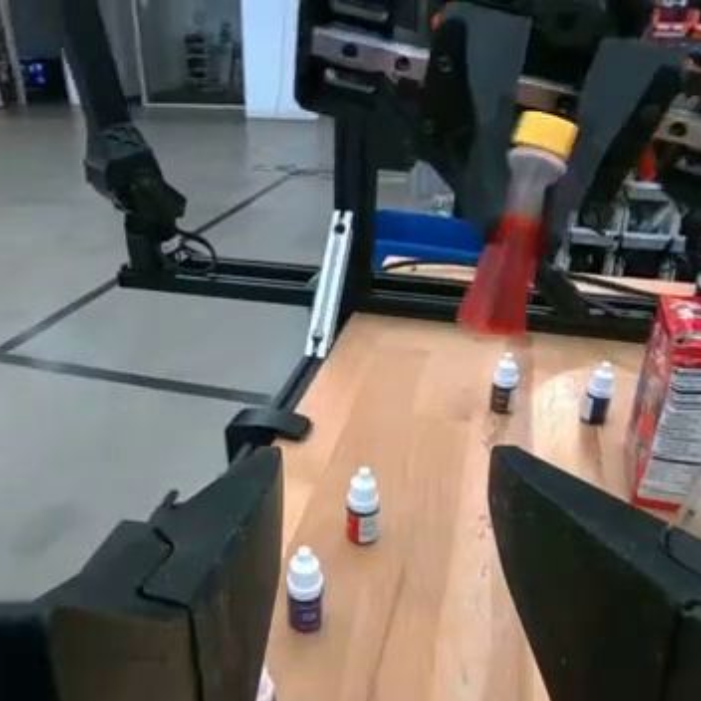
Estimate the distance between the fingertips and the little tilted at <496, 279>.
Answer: 98 millimeters
